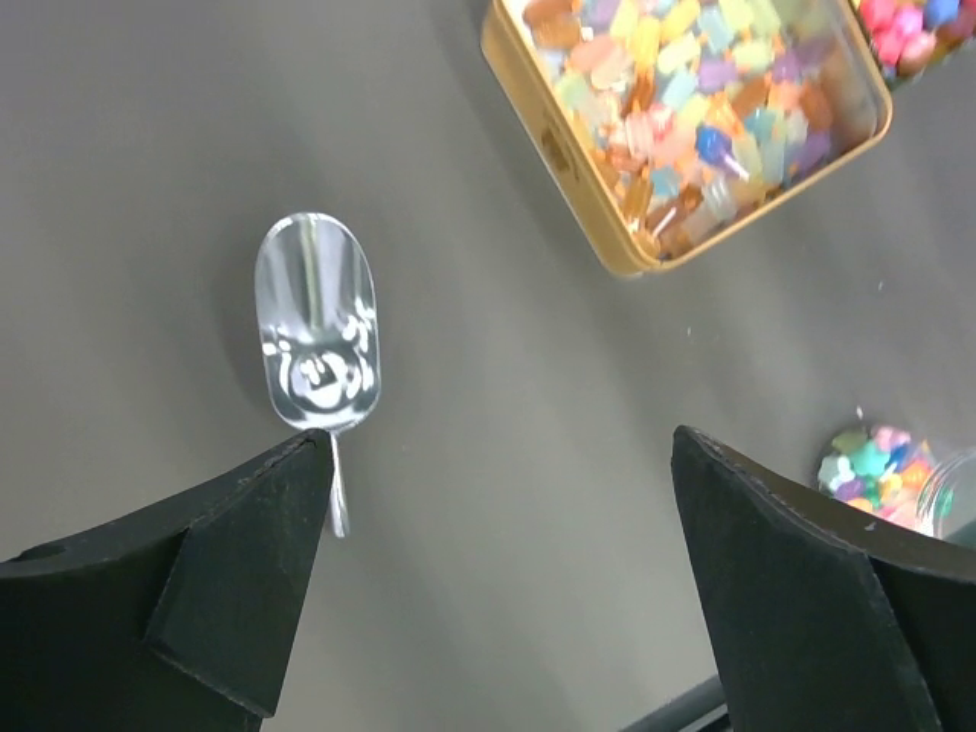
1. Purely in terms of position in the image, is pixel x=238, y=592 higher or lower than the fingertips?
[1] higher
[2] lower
2
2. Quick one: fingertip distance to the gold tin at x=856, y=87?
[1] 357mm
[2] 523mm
1
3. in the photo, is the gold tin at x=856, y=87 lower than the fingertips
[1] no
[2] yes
1
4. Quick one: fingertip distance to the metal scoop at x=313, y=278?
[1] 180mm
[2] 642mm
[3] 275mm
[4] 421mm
1
